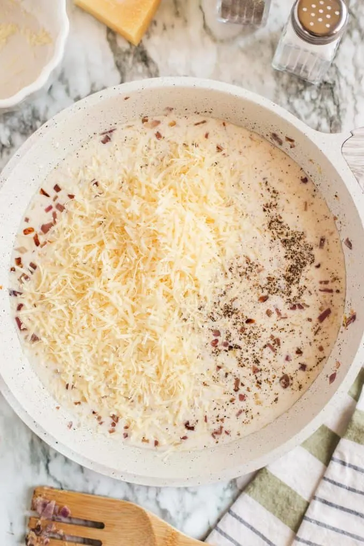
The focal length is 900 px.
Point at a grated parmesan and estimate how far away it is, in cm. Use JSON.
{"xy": [138, 281], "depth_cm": 61.8}
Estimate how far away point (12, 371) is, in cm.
63.5
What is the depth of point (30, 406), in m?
0.635
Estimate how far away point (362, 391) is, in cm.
64.5
